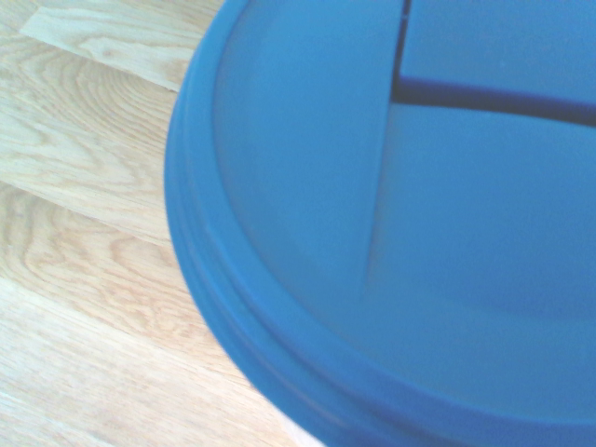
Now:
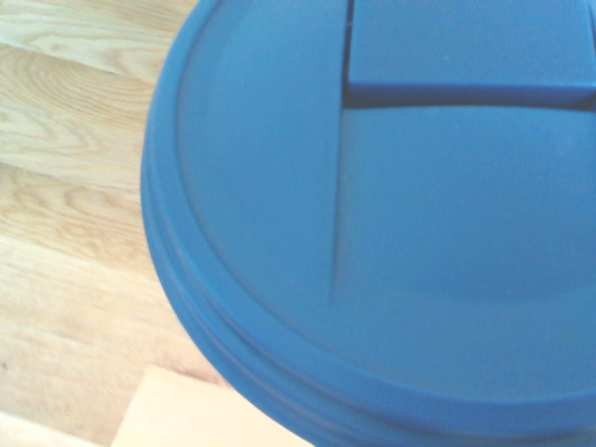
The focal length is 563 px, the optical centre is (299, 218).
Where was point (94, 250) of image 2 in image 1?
[142, 322]
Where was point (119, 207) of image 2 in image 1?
[175, 267]
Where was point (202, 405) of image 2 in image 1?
out of view
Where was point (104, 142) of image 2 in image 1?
[161, 181]
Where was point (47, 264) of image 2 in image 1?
[84, 337]
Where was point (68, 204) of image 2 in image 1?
[114, 258]
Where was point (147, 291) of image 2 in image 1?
[203, 383]
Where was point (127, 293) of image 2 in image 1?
[178, 385]
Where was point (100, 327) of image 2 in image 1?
[144, 428]
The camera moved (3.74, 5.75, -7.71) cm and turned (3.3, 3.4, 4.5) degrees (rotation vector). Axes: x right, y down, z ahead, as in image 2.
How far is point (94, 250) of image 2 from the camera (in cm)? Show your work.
Match in image 1: (142, 322)
Lens distortion: small
Corrected for the turn = (142, 322) rotated by (-3.3, -3.4, -4.5) degrees = (113, 372)
Shift in y = 372 - 250 = 122 px
Pixels from centre = 372 - 218 = 154 px
Depth = (focal length * move down - pixels from centre * move ahead) / shift = (563 * 5.75 - 154 * (-7.71)) / 122 = (3237.25 - (-1187.34)) / 122 = 4424.59 / 122 = 36.3 cm
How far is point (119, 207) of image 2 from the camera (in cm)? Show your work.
Match in image 1: (175, 267)
Lens distortion: small
Corrected for the turn = (175, 267) rotated by (-3.3, -3.4, -4.5) degrees = (144, 312)
Shift in y = 312 - 207 = 105 px
Pixels from centre = 312 - 218 = 94 px
Depth = (focal length * move down - pixels from centre * move ahead) / shift = (563 * 5.75 - 94 * (-7.71)) / 105 = (3237.25 - (-724.74)) / 105 = 3961.99 / 105 = 37.7 cm
